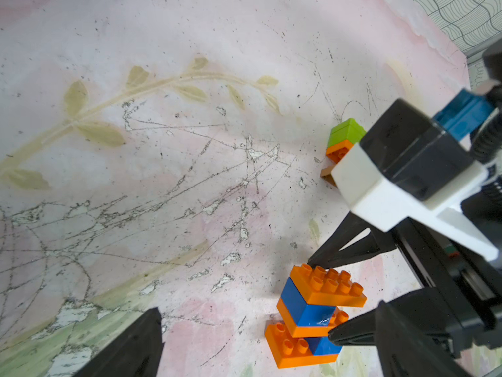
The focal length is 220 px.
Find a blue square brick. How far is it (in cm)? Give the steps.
Pixel: (308, 314)
Opposite edges: (281, 294), (328, 324)
Span in the image = √((328 − 281)² + (324 − 294)²) = 56 px
True span ≈ 4.4 cm
Depth = focal length × true span ÷ span in the image = 220 × 4.4 ÷ 56 = 17.3 cm
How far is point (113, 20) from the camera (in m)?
0.177
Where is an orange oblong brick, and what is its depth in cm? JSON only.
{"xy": [297, 331], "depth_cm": 17.1}
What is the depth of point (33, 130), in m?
0.143
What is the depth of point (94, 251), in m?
0.150
